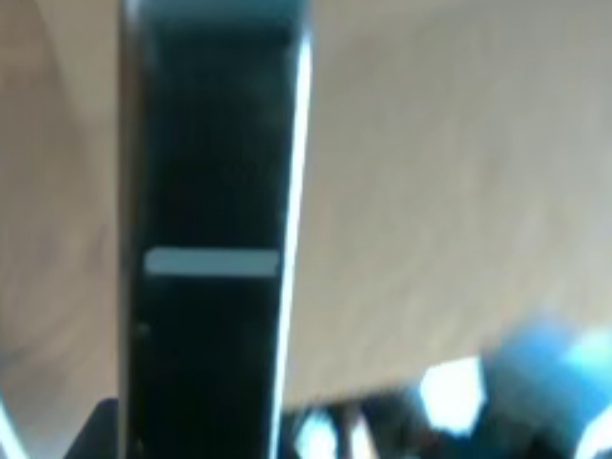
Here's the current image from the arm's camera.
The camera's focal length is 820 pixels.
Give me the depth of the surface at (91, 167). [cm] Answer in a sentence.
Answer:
The distance between the lens and the surface at (91, 167) is 97.5 cm.
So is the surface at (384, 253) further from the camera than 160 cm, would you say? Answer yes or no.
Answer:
no
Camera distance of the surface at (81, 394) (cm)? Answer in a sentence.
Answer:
From where the picture was taken, the surface at (81, 394) is about 78.0 cm away.
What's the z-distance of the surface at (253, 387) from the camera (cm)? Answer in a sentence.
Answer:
The z-distance from the camera to the surface at (253, 387) is 6.2 cm.
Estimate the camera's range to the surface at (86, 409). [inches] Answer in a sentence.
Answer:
From the lens, the surface at (86, 409) is about 30.8 in away.
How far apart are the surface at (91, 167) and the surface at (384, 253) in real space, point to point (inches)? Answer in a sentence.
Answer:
A string stretched from the surface at (91, 167) to the surface at (384, 253) would measure 14.3 in.
